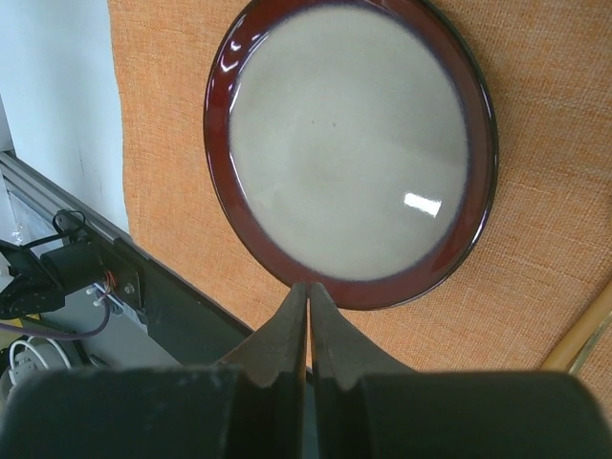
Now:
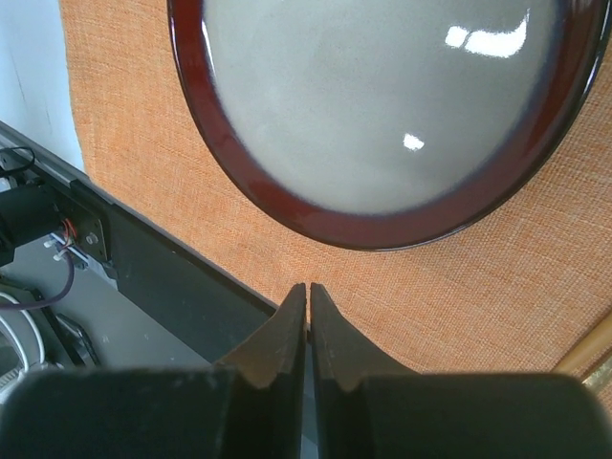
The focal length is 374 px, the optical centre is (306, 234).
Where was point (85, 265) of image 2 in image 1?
[121, 311]
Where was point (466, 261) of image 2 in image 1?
[432, 319]
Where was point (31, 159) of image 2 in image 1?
[82, 219]
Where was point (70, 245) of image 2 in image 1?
[109, 293]
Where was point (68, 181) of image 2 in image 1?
[112, 238]
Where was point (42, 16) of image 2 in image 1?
[106, 115]
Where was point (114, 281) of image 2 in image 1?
[145, 326]
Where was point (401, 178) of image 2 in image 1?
[377, 253]
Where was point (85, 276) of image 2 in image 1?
[119, 321]
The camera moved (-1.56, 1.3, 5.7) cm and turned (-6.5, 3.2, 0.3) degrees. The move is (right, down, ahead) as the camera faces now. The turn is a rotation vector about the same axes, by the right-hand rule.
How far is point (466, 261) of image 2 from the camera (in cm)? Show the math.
In image 1: (432, 319)
Lens distortion: small
Corrected for the turn = (432, 319) rotated by (6.5, -3.2, -0.3) degrees = (407, 274)
Shift in x = 407 - 466 = -59 px
Pixels from centre = 407 - 306 = 101 px
Depth = (focal length * move right - pixels from centre * move ahead) / shift = (374 * (-1.56) - 101 * 5.7) / (-59) = (-583.44 - 575.7) / (-59) = -1159.14 / (-59) = 19.6 cm
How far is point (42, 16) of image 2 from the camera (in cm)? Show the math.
In image 1: (106, 115)
Lens distortion: small
Corrected for the turn = (106, 115) rotated by (6.5, -3.2, -0.3) degrees = (68, 63)
Shift in y = 63 - 16 = 47 px
Pixels from centre = 63 - 234 = -171 px
Depth = (focal length * move down - pixels from centre * move ahead) / shift = (374 * 1.3 - (-171) * 5.7) / 47 = (486.2 - (-974.7)) / 47 = 1460.9 / 47 = 31.1 cm
